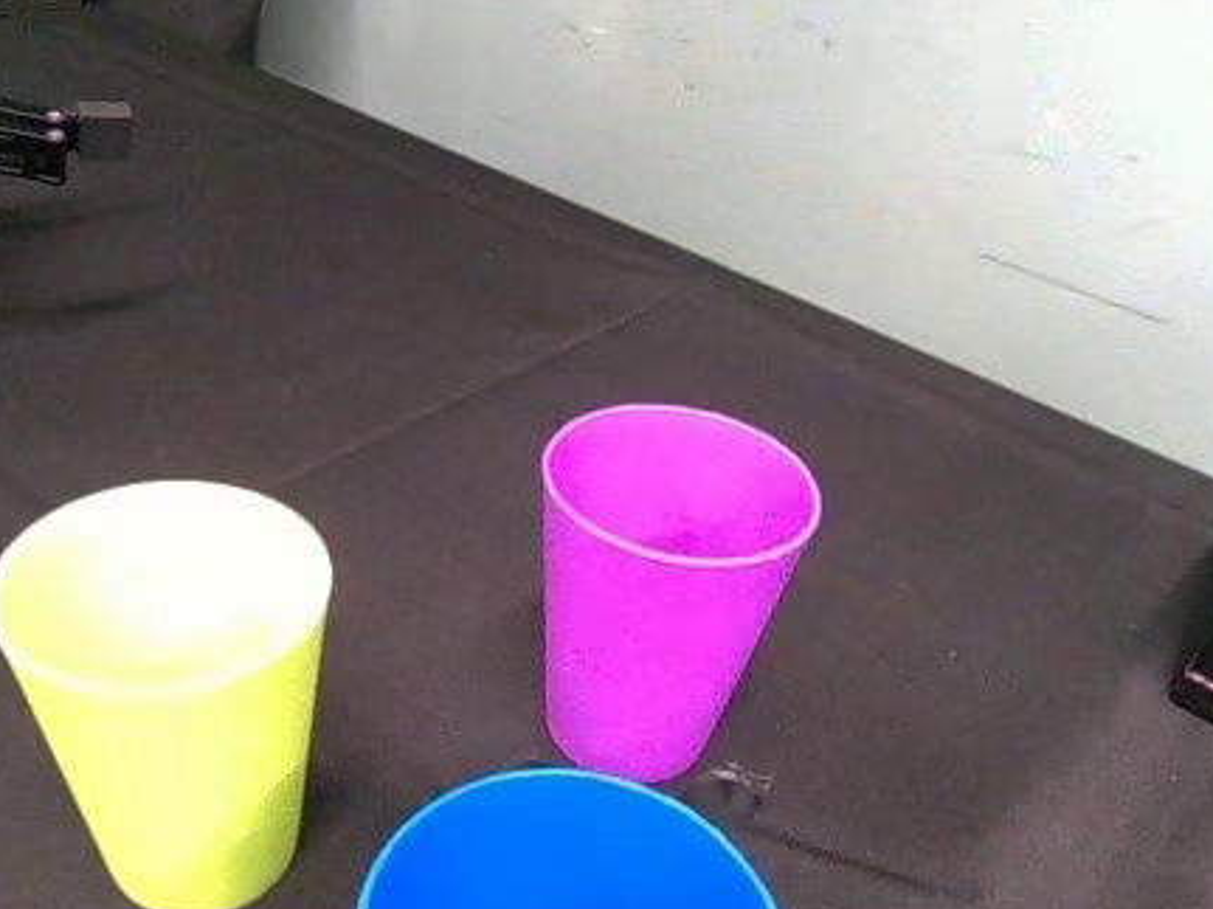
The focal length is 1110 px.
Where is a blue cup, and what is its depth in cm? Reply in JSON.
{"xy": [569, 899], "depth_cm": 18.8}
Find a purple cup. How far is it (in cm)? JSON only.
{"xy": [674, 589], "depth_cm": 23.6}
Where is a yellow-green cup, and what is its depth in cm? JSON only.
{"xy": [167, 702], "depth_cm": 18.9}
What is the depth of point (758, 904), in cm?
16.8
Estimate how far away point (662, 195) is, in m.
0.868
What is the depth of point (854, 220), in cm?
76.4
